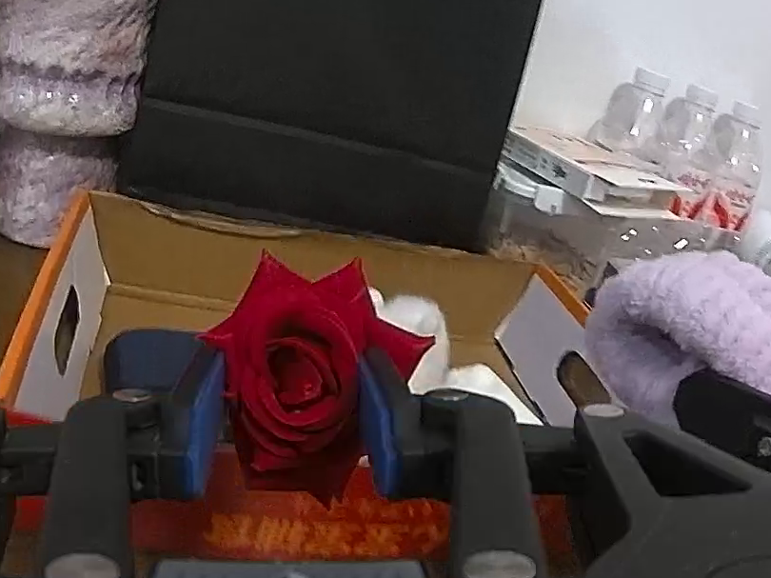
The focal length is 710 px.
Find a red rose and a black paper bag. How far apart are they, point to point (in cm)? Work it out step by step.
Red rose: pixel (293, 339), depth ≈ 15.3 cm
Black paper bag: pixel (351, 0), depth ≈ 46.2 cm
Offset in the image plane ≈ 16.4 cm
Depth offset = 46.2 - 15.3 = 30.9 cm
Total distance = √(offset in the image plane² + depth offset²) = √(16.4² + 30.9²) = 35.0 cm
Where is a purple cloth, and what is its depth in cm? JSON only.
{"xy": [668, 318], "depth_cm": 18.8}
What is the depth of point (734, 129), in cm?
59.1
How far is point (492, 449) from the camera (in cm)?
8.6
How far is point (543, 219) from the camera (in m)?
0.514
